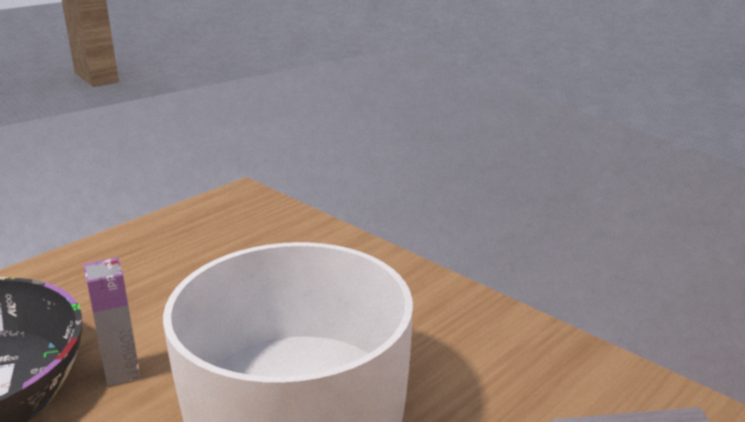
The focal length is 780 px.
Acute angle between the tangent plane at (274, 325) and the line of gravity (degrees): 4
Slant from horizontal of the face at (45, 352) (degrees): 0
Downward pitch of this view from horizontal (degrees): 27
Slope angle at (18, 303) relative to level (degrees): 66
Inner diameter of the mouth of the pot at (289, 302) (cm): 10.7
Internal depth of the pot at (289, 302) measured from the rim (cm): 5.6
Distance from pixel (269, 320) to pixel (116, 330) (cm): 8.0
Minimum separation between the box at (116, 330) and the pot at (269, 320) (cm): 2.8
